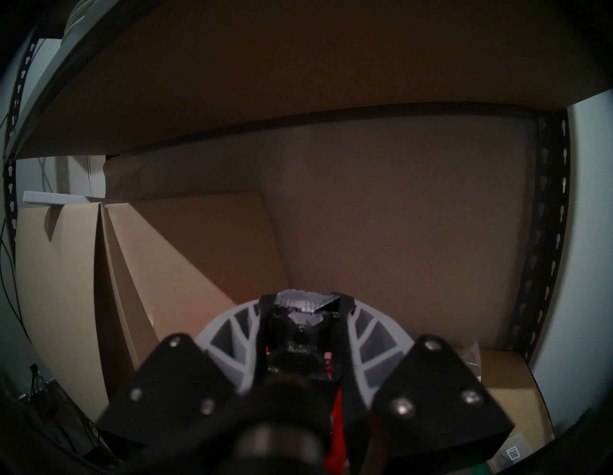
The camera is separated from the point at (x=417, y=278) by 365 millimeters.
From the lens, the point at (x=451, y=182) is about 315 millimeters away.
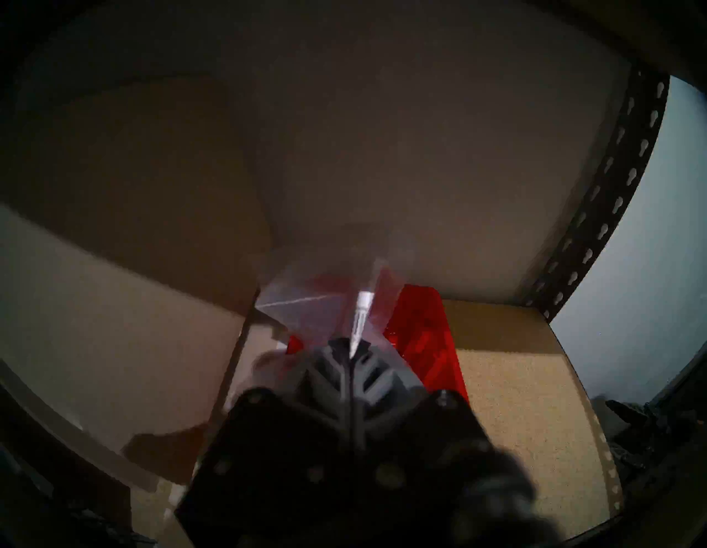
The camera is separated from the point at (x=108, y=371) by 95 millimeters.
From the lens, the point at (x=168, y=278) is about 141 millimeters away.
